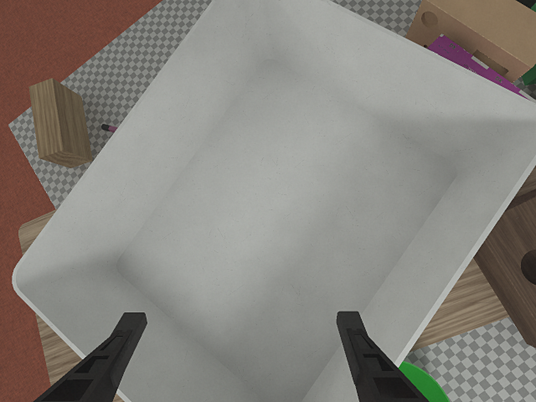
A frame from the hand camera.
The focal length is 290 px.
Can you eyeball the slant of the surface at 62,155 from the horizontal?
89°
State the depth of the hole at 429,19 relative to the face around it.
0.2 in
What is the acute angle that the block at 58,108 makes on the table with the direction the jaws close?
74°
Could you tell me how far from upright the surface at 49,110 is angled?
90°
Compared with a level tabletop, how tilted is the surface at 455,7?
0°
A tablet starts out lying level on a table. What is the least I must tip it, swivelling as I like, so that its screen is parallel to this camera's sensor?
12°
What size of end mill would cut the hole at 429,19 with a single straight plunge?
0.8 in
